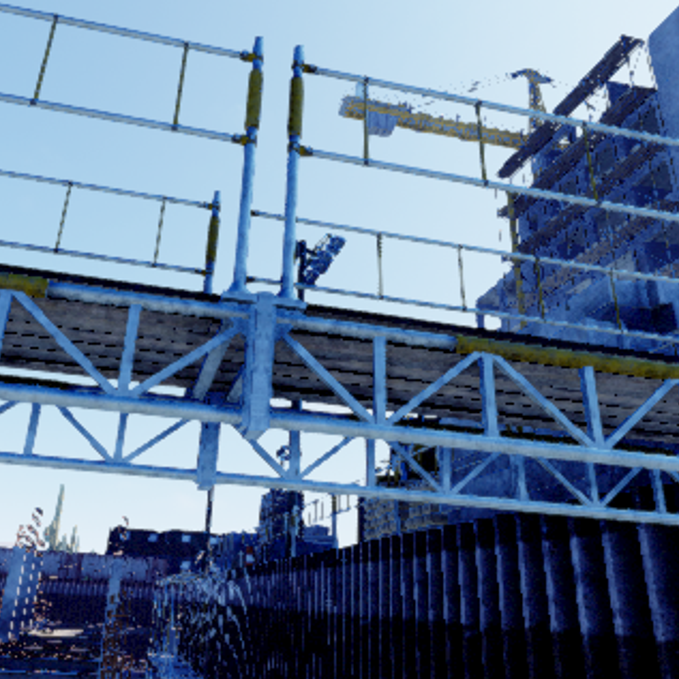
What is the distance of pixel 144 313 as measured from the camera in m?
2.97

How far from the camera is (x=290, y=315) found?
2.83 m

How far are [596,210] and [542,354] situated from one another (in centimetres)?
4781

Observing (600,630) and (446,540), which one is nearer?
(600,630)

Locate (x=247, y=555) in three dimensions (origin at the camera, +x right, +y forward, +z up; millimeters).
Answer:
(-3814, 27575, -8419)

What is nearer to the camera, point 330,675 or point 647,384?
point 647,384

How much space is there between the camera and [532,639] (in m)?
7.90

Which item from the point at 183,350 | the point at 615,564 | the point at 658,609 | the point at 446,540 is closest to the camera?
the point at 183,350

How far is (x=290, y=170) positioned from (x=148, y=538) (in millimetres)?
73679

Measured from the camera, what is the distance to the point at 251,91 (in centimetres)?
316

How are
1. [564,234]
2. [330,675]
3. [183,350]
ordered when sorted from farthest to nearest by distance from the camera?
[564,234]
[330,675]
[183,350]

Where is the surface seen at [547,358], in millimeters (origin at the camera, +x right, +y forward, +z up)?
(892, 3145, -70)

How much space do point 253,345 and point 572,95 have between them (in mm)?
51872

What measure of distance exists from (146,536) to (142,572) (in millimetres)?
6164

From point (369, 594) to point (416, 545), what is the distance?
7.23 feet

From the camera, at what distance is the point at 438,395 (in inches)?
162

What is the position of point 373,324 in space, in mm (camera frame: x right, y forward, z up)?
(135, 3113, 79)

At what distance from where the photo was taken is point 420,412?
173 inches

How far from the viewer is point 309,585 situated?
1655 centimetres

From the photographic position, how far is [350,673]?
13.3 meters

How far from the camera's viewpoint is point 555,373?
3596mm

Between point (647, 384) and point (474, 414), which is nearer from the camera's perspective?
point (647, 384)

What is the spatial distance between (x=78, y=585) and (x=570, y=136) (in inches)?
2174
